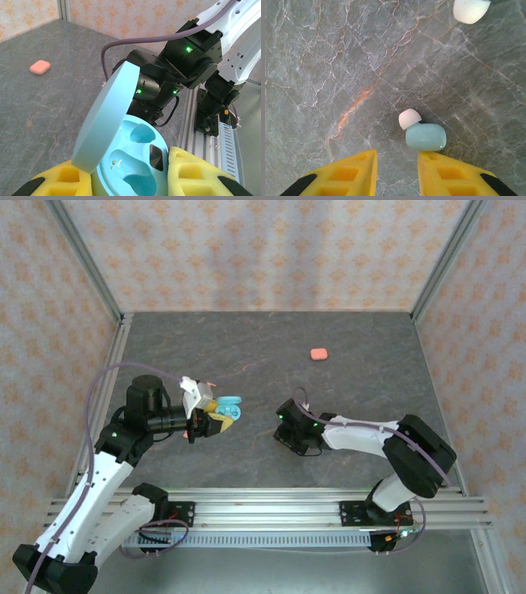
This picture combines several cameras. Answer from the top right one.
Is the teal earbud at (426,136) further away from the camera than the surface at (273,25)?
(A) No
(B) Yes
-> A
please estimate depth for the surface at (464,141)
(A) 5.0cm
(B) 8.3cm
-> B
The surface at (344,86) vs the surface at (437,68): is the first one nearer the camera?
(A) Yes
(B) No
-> B
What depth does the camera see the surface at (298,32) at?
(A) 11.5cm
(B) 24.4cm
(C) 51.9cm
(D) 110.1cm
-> A
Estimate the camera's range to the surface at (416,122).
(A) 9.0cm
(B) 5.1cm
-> A
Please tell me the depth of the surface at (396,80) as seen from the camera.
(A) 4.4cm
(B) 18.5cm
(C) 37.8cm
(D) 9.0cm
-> D
